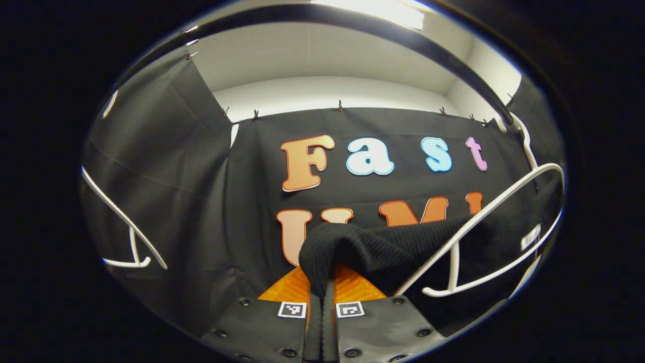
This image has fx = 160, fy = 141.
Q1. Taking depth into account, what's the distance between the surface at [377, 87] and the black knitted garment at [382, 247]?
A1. 197.0 cm

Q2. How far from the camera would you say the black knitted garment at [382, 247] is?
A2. 11.4 cm

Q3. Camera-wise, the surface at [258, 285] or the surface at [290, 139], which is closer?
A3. The surface at [258, 285]

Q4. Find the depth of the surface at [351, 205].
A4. 69.2 cm

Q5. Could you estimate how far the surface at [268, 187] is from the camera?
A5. 78.0 cm

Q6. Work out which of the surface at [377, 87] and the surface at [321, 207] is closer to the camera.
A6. The surface at [321, 207]

